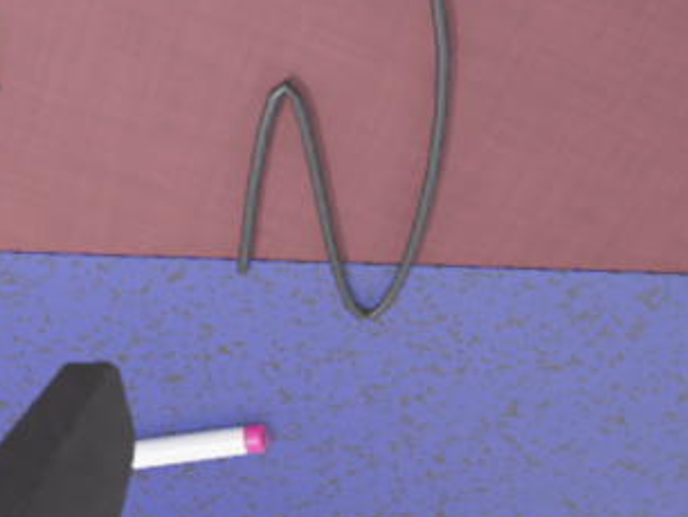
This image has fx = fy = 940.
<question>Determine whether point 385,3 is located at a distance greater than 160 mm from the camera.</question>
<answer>Yes.</answer>
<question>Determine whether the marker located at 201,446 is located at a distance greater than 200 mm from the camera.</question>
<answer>Yes.</answer>
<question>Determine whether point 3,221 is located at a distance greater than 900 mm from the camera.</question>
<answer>No.</answer>
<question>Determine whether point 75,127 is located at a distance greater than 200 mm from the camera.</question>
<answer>Yes.</answer>
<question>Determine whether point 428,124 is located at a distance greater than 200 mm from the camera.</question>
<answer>Yes.</answer>
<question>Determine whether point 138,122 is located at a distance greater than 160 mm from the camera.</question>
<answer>Yes.</answer>
